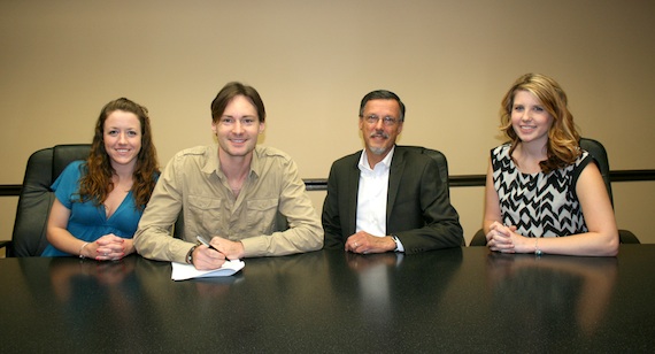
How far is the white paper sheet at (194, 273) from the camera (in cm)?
161.3
